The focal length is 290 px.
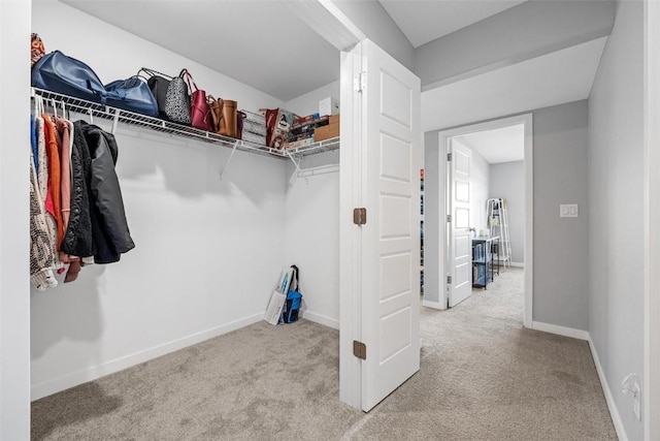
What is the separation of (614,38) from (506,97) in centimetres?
114

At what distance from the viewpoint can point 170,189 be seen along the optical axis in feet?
7.69

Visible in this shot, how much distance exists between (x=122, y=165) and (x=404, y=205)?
78.5 inches

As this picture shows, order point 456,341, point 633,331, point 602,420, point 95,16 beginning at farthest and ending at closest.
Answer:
1. point 456,341
2. point 95,16
3. point 602,420
4. point 633,331

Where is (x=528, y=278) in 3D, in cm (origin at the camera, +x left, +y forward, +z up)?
(-204, 301, -59)

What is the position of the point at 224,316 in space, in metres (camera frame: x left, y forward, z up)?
(0.99, 2.73, -0.89)

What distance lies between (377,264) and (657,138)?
122cm

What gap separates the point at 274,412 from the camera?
162cm

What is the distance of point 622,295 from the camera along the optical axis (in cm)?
147

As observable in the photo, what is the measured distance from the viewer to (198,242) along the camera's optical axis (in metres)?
2.54

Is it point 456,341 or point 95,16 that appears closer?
point 95,16

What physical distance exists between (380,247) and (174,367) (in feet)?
5.63

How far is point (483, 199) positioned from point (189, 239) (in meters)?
6.44

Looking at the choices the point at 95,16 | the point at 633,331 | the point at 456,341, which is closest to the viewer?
the point at 633,331

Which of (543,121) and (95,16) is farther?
(543,121)

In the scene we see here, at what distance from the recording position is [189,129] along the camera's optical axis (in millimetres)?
2172

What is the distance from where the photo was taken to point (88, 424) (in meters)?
1.53

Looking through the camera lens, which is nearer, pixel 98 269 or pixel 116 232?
pixel 116 232

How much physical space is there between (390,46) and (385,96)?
1.52 feet

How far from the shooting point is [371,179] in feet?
5.41

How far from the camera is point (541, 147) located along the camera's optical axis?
297cm

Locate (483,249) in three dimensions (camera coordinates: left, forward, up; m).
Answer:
(-2.54, 4.86, -0.48)

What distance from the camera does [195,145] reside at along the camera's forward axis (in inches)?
98.3
